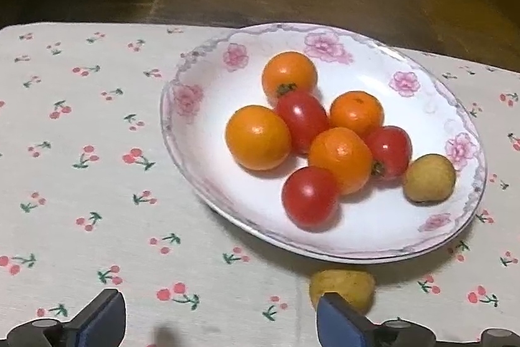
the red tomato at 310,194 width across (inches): 1
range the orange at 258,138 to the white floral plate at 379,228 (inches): 3
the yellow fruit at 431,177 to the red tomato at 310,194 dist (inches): 3
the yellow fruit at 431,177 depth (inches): 9
